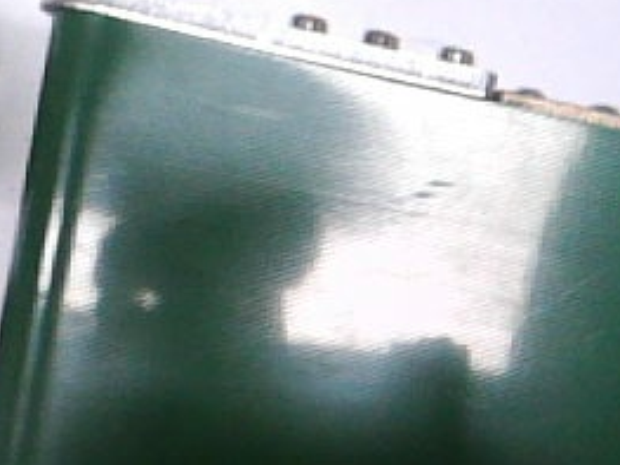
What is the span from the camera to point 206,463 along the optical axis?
0.209 meters

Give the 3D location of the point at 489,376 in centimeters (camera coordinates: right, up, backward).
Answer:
(3.3, -2.7, -21.2)

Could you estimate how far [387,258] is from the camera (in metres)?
0.212

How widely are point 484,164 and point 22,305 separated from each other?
8.6cm

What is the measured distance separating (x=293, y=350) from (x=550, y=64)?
0.114 metres

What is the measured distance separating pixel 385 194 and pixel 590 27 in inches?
3.98

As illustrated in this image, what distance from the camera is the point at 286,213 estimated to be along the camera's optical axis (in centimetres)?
21.0

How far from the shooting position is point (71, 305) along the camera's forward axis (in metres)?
0.208

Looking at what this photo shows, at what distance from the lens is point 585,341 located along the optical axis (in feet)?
0.701

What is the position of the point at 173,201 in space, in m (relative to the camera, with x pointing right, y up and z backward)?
(-0.024, 0.005, -0.209)

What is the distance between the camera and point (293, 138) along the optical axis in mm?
210

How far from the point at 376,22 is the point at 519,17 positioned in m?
0.035

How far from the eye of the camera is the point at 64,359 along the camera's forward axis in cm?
20.8

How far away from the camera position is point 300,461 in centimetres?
21.0

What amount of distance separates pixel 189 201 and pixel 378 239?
0.034 m

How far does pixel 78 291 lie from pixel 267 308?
33 mm

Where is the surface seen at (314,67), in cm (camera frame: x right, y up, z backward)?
(0.1, 2.9, -21.0)

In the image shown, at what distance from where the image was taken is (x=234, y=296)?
0.210m
